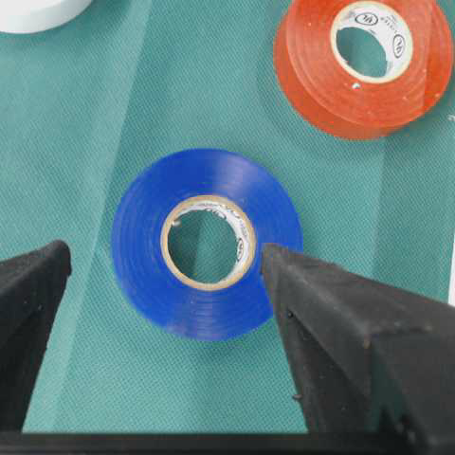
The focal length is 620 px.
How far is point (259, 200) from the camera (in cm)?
24.2
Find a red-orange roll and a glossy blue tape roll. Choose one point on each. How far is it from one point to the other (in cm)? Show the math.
Red-orange roll: pixel (351, 104), depth ≈ 25.3 cm
Glossy blue tape roll: pixel (218, 182), depth ≈ 24.1 cm
Gap across the image ≈ 6.4 cm
Depth gap = 25.3 − 24.1 = 1.2 cm
Distance = √(gap across the image² + depth gap²) = √(6.4² + 1.2²) = 6.5 cm
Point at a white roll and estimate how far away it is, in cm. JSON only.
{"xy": [9, 16], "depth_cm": 24.0}
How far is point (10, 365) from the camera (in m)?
0.12
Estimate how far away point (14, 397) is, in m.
0.12
